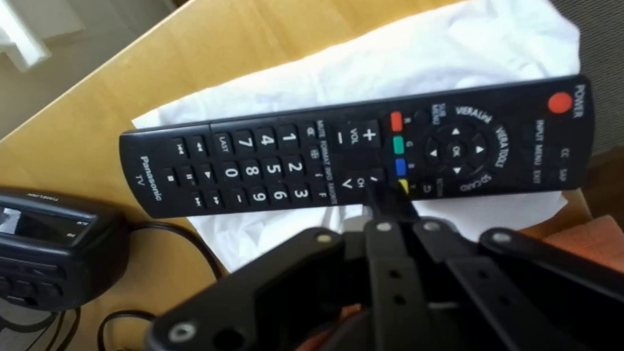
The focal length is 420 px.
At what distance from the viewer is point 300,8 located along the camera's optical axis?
18.6cm

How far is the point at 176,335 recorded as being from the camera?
8.5cm

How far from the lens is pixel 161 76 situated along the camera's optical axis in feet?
0.695

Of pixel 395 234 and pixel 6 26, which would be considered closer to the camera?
pixel 395 234

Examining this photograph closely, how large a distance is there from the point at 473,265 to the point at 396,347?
0.038 meters

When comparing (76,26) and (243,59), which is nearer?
(243,59)

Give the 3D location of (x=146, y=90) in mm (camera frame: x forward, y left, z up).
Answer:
(217, 86, 44)

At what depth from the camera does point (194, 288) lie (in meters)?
0.278

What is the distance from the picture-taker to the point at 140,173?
0.216 meters

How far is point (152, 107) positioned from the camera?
221 millimetres

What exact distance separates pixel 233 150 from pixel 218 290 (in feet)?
0.363

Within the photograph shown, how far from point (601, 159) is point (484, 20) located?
963 millimetres

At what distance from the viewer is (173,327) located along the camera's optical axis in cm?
8.7

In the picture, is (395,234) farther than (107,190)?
No

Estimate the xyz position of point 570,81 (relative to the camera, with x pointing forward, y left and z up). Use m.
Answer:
(0.159, -0.097, 0.035)

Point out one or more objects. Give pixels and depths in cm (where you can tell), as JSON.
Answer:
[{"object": "black remote", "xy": [361, 154], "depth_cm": 18.9}, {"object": "CH key", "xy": [358, 182]}, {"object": "creased white sheet", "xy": [404, 66], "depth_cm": 18.6}]

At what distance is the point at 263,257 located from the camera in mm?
112

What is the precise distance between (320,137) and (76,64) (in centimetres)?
62.9
